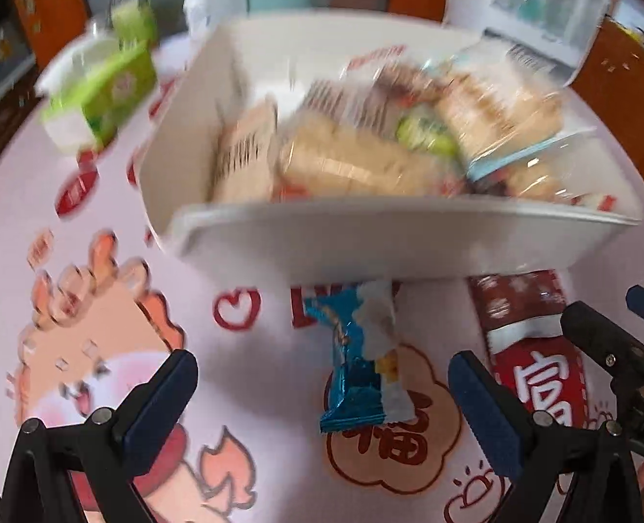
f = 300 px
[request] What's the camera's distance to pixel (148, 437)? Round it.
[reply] It's roughly 6cm from the lens.
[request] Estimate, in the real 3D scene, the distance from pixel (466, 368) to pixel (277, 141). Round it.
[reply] roughly 16cm
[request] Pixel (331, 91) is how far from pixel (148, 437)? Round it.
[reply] Looks like 24cm.
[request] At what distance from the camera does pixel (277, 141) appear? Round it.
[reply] That's 17cm.
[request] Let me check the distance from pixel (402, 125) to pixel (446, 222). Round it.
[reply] Just about 12cm.
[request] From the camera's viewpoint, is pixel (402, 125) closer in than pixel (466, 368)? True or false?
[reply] false
